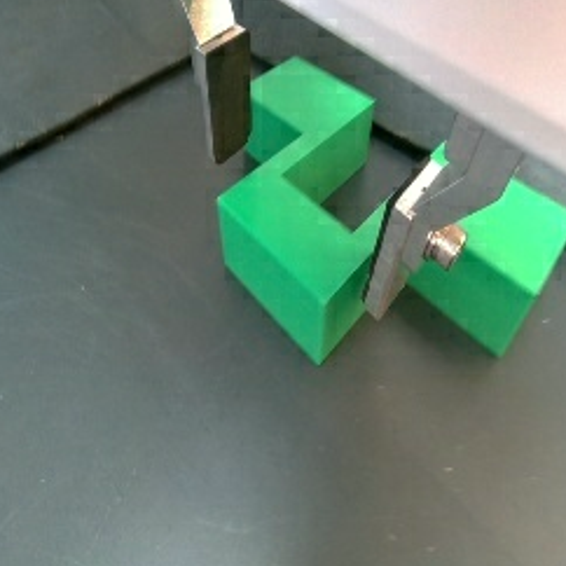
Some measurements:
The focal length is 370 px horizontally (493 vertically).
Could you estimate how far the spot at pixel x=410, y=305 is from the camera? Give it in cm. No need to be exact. roughly 16cm
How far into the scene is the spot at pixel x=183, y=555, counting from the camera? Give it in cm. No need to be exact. roughly 11cm
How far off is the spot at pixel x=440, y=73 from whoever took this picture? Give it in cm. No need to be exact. roughly 7cm
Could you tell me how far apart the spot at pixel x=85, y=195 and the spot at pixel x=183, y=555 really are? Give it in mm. roughly 159mm
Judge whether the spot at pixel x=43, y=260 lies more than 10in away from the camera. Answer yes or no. no
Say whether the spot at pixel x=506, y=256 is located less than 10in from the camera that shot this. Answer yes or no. yes
